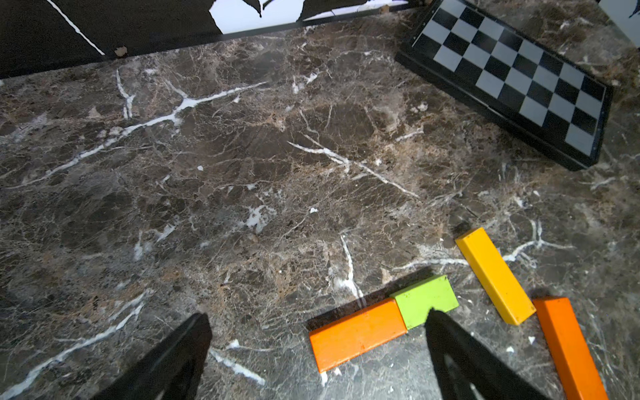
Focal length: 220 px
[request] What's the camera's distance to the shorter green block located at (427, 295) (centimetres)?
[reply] 22.3
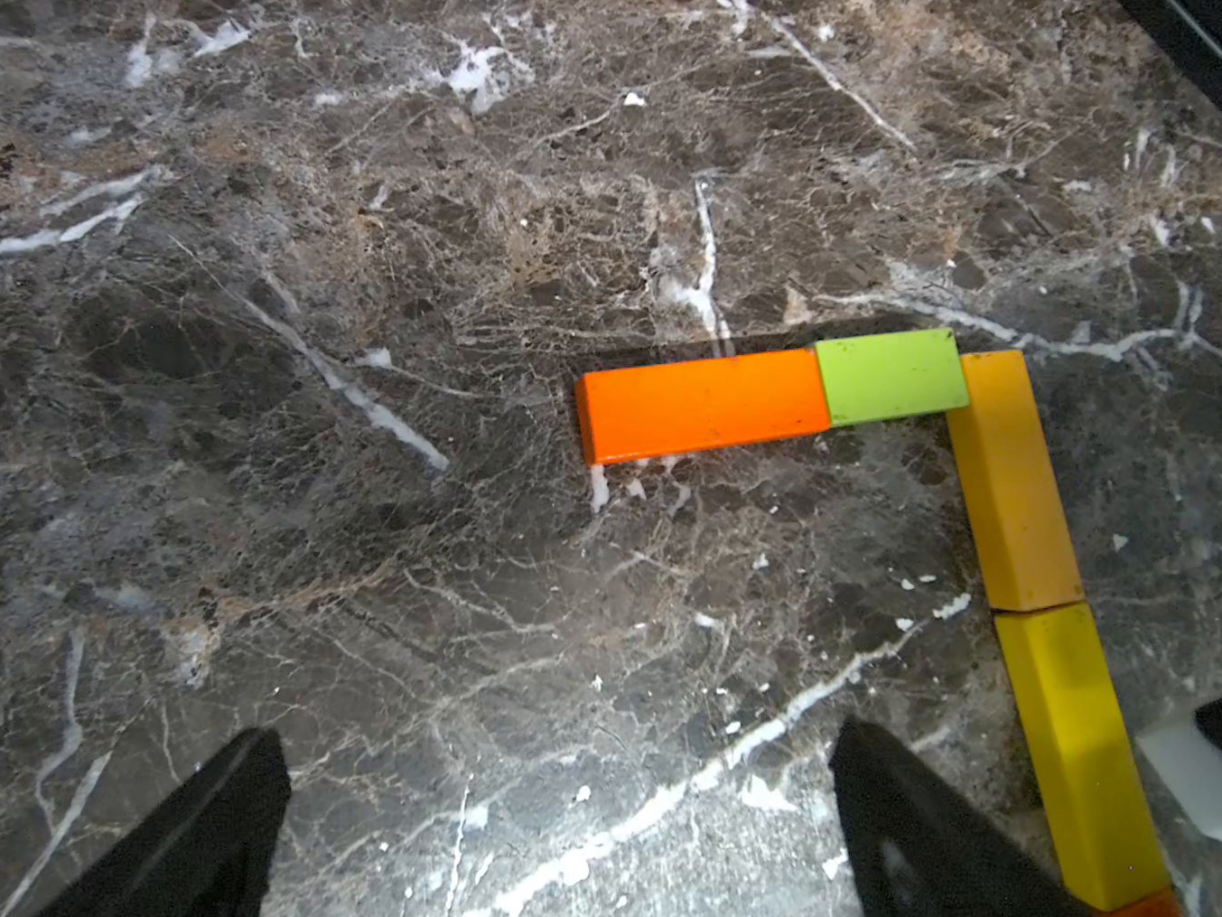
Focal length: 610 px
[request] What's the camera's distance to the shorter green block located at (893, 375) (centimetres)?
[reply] 22.7
